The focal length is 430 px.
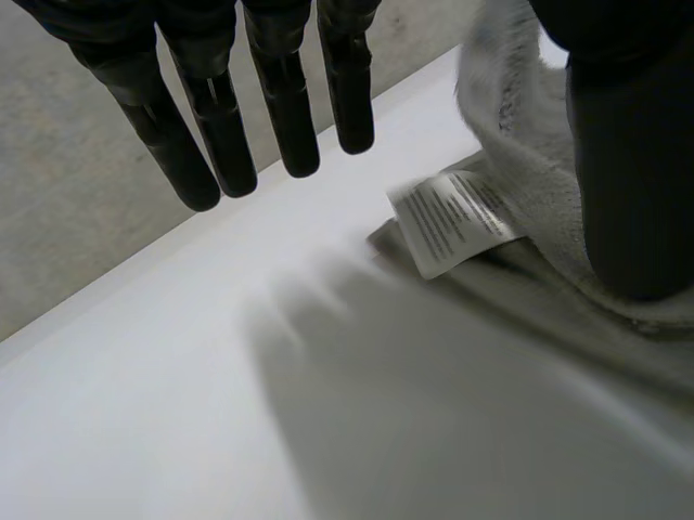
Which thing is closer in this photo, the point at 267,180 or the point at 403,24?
the point at 267,180

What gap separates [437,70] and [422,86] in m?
0.056

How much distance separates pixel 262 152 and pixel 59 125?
9.83 inches

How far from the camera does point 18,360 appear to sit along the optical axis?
1.333 ft

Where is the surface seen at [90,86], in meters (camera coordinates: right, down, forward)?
(-0.314, -0.217, 0.514)

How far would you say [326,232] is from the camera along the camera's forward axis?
29.6 cm

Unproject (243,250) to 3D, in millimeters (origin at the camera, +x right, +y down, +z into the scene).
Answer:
(-83, -10, 336)

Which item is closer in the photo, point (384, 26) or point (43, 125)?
point (43, 125)

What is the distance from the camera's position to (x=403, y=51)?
64.8 cm

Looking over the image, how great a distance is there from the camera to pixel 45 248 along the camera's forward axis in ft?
1.781

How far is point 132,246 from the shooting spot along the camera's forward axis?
0.581 m

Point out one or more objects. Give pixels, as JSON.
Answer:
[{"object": "white label", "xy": [451, 222]}, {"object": "towel", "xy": [511, 120]}]

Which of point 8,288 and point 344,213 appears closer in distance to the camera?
point 344,213

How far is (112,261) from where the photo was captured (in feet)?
1.889

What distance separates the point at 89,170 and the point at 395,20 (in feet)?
1.567

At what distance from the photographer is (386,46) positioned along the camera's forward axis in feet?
2.087

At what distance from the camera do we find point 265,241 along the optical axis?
1.091 feet

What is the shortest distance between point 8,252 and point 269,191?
1.168 ft
